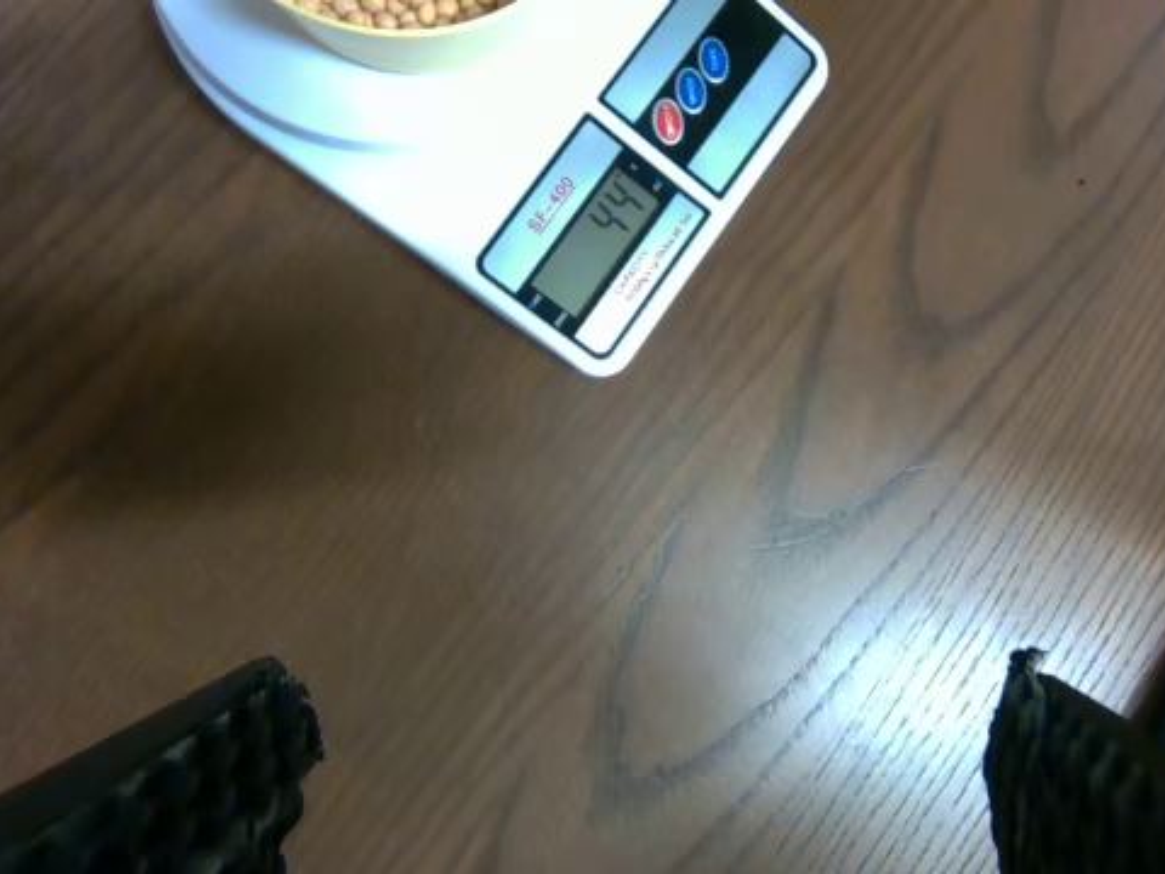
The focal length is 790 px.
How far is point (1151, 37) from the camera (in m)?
0.329
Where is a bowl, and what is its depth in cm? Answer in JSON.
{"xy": [435, 49], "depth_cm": 22.2}
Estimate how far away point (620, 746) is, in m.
0.286
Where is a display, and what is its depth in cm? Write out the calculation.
Pixel: (617, 210)
Edges: (554, 299), (637, 185)
Apparent span = √((637 − 554)² + (299 − 185)²) = 141 px
Real span ≈ 5.0 cm
Depth = focal length × real span ÷ apparent span = 790 × 5.0 ÷ 141 = 28.0 cm
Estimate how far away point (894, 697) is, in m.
0.301
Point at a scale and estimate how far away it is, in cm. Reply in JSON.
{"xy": [559, 166], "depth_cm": 27.1}
